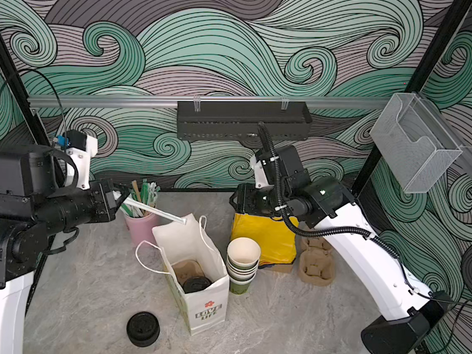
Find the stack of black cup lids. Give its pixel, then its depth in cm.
(143, 328), 83.4 cm
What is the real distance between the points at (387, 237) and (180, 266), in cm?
74.3
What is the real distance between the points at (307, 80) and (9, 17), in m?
0.847
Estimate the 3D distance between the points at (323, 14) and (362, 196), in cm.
72.4
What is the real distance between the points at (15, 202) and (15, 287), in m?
0.102
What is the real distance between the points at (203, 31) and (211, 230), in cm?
62.4
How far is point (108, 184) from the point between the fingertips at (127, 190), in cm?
9.8
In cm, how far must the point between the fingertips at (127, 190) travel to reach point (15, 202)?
22.1
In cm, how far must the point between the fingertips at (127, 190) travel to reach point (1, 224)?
25.3
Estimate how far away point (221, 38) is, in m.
0.835
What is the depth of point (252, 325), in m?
0.886
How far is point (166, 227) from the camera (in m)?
0.802
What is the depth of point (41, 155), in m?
0.380
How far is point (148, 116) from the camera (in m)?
1.021
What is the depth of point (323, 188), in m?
0.500
